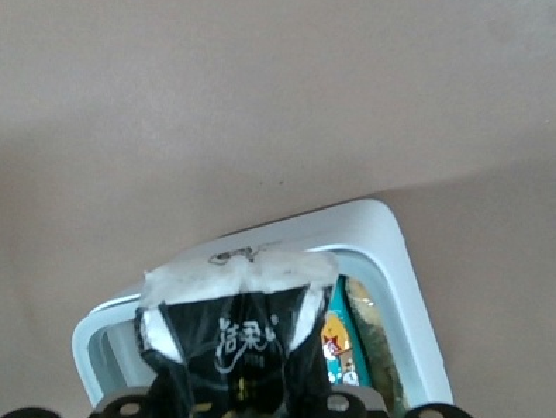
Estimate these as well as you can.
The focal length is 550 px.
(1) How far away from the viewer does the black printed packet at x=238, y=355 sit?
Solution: 0.116 meters
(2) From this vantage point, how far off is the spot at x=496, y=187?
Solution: 0.305 meters
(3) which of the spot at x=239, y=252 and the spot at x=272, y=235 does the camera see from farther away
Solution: the spot at x=272, y=235
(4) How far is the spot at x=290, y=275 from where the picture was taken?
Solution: 0.122 meters
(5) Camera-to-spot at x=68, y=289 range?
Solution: 0.401 meters
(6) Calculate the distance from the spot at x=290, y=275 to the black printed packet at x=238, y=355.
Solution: 0.020 meters
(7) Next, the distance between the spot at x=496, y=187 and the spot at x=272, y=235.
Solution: 0.129 meters
